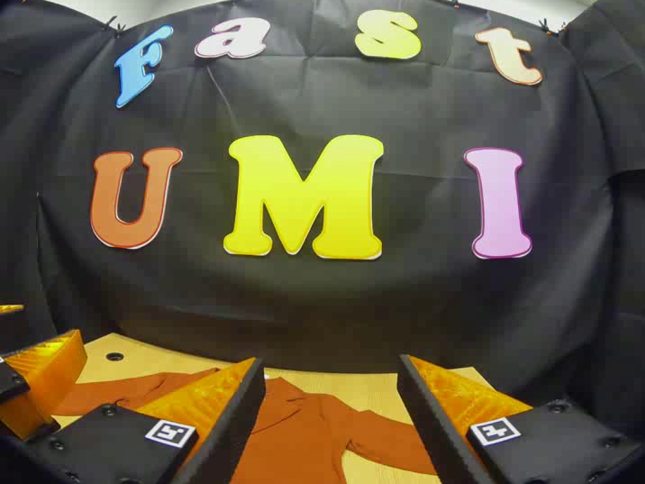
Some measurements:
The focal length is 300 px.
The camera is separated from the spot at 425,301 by 63.2 cm.
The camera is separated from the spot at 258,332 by 66.3 cm.
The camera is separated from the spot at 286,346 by 67.4 cm.
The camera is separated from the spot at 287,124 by 65.1 cm.
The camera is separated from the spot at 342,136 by 64.1 cm.
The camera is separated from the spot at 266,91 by 65.9 cm.
